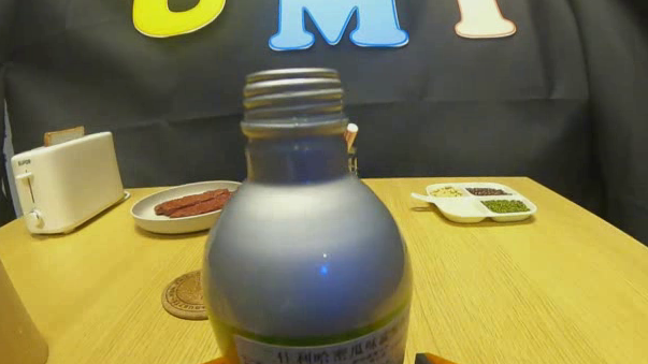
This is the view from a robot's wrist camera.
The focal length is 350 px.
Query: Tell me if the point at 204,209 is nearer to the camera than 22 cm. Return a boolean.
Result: false
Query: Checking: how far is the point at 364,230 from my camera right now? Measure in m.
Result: That's 0.091 m.
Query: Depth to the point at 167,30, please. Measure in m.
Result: Close to 0.793 m.
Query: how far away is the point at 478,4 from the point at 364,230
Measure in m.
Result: Around 0.835 m, point to point.
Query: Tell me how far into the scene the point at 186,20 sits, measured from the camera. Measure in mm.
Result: It's 784 mm away.
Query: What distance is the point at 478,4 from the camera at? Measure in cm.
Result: 66.5 cm from the camera.
